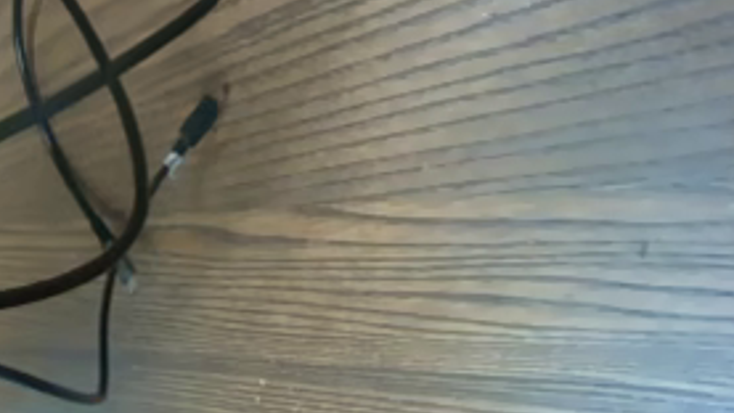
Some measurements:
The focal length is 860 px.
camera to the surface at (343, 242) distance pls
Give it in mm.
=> 359 mm.
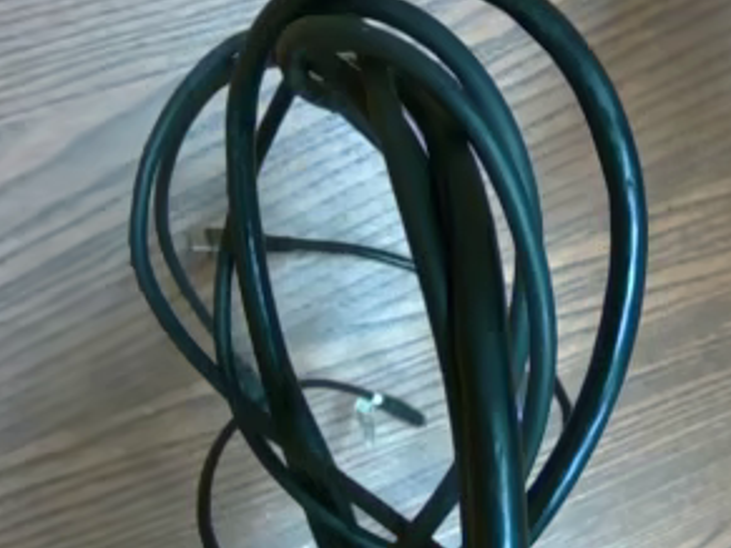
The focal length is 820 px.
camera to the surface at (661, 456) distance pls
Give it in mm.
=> 380 mm.
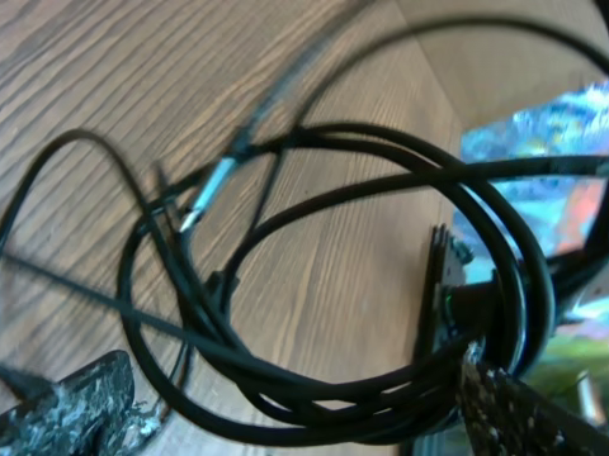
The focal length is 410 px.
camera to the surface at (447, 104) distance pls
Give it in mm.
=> 913 mm.
